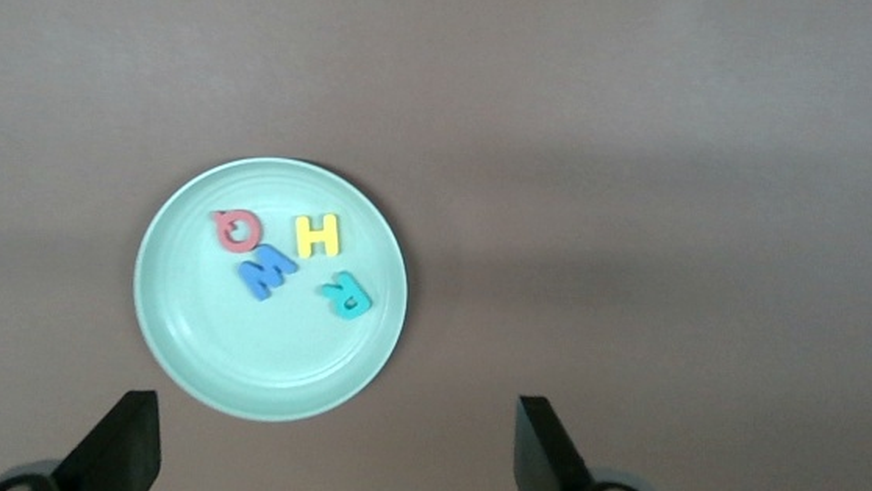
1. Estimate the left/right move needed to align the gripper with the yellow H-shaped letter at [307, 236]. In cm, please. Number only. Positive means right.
-4.3
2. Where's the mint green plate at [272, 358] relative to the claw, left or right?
left
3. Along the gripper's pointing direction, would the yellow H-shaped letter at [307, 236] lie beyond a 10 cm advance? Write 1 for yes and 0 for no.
1
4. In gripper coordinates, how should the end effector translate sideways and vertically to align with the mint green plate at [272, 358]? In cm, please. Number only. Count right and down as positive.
-7.2, 9.1
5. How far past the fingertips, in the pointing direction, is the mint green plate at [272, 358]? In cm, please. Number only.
30.2
